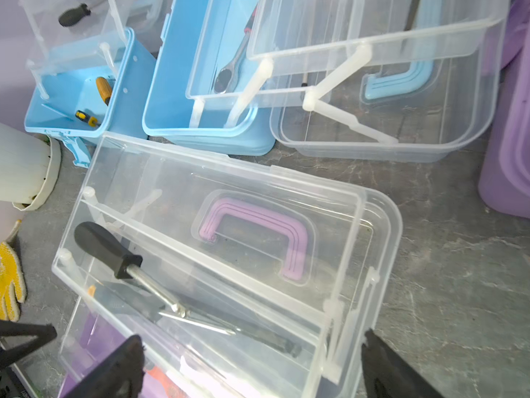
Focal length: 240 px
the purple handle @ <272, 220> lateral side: Right.
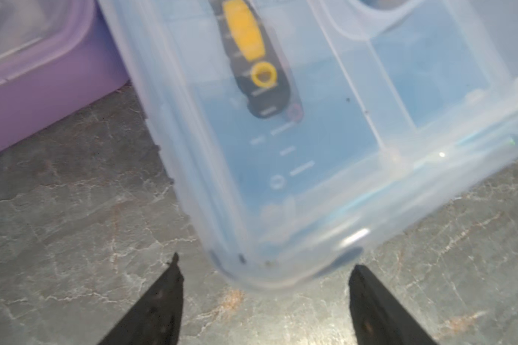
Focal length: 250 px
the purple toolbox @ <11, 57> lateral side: Left.
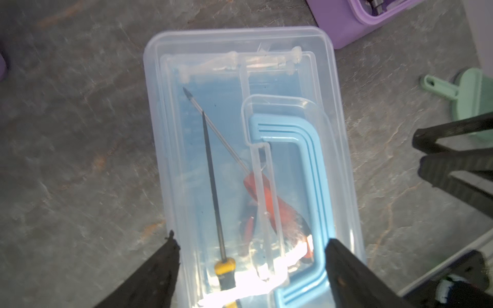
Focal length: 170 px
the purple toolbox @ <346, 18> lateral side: Right.
